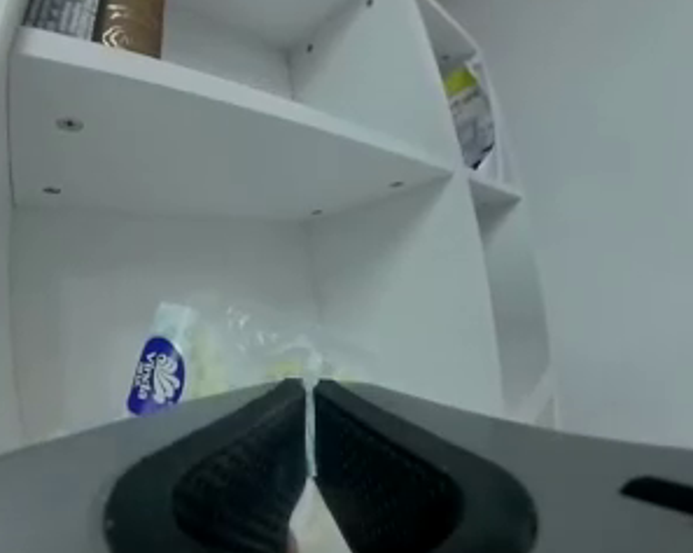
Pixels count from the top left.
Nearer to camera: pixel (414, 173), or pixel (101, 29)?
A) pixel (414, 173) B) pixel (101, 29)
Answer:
B
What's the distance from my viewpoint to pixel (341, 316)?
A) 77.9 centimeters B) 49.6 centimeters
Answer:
B
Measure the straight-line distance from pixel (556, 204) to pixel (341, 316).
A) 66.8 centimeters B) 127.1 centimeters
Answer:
A
